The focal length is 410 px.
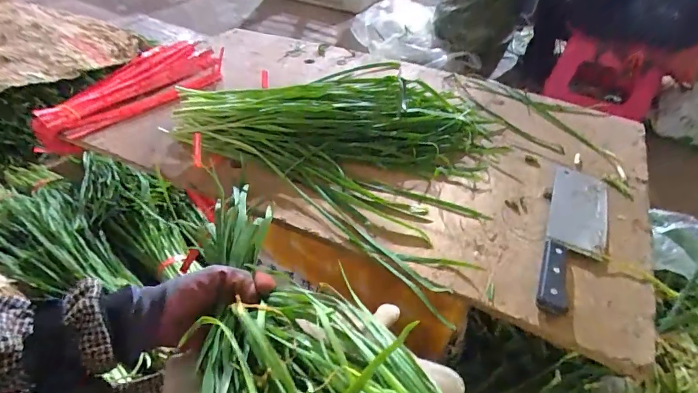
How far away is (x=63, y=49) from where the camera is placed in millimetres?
1208

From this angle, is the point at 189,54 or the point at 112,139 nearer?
the point at 112,139

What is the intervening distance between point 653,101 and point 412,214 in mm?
1321

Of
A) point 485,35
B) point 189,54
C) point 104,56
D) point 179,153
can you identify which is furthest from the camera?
point 485,35

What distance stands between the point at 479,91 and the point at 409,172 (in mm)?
310

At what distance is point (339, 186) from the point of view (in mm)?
568

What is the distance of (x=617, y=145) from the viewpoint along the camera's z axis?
2.225 feet

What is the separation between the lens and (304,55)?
0.900 m

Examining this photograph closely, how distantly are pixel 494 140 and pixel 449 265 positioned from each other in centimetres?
28.9

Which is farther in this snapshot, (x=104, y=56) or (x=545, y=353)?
(x=104, y=56)

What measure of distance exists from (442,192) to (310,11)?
1.975m

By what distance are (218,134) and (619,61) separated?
1333 millimetres

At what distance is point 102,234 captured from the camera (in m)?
0.905

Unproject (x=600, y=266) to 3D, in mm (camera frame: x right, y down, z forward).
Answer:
(298, 83, 484)

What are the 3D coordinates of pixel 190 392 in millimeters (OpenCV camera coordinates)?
(-145, 179, 373)

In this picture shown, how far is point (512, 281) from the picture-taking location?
0.467 m

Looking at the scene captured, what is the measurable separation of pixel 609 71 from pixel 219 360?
149.5 cm

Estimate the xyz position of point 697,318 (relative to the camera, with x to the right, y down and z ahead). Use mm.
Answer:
(559, 195, 654)

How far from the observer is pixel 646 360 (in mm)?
402

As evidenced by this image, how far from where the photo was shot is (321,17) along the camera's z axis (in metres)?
2.110

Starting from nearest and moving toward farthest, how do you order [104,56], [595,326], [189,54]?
[595,326]
[189,54]
[104,56]

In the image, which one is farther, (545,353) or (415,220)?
(545,353)

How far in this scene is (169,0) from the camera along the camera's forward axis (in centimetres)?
174.6
